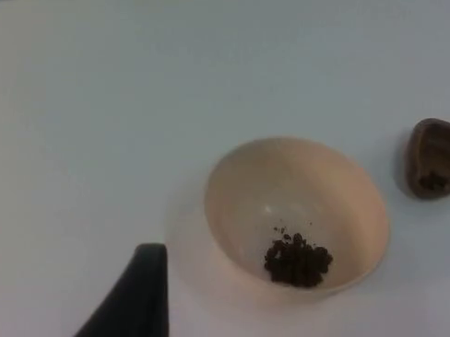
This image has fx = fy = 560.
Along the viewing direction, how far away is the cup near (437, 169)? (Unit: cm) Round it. approx. 55 cm
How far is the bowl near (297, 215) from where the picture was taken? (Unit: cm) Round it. approx. 51 cm
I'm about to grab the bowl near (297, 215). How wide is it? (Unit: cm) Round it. approx. 13 cm
